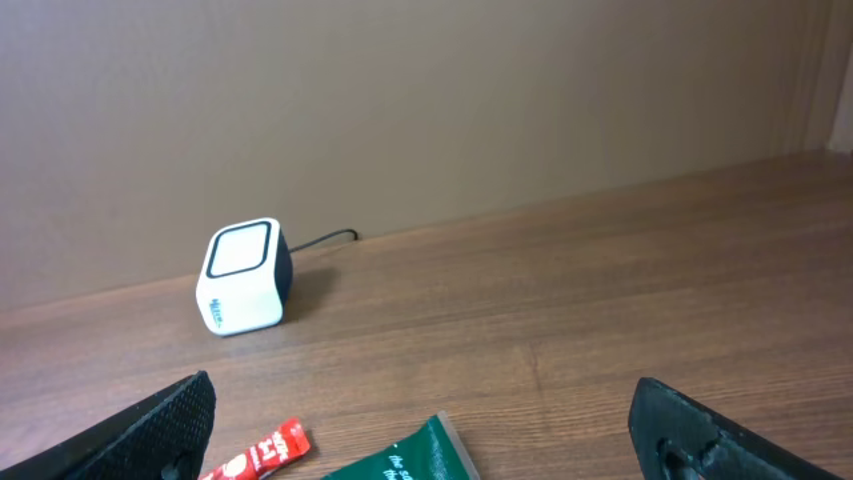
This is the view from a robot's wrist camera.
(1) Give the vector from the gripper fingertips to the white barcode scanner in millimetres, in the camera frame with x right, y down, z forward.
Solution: [-192, -2, 378]
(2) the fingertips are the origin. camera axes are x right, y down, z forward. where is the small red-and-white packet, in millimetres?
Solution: [-101, 116, 216]
